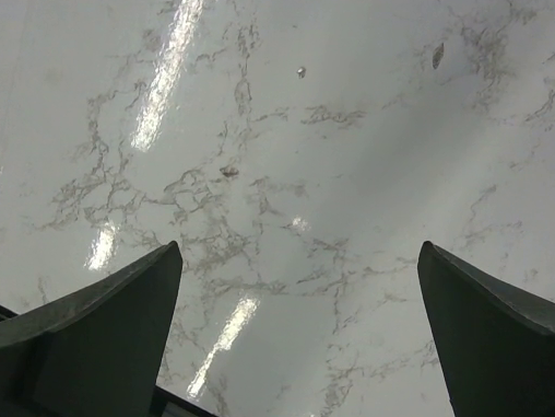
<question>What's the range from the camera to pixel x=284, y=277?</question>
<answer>32.3 centimeters</answer>
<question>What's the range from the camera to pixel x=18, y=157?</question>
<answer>32.5 centimeters</answer>
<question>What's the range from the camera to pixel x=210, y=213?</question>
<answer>31.3 centimeters</answer>
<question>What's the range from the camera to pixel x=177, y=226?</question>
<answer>32.3 centimeters</answer>
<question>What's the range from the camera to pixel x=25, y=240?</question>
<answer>35.8 centimeters</answer>
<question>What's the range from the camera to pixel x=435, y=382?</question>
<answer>33.8 centimeters</answer>
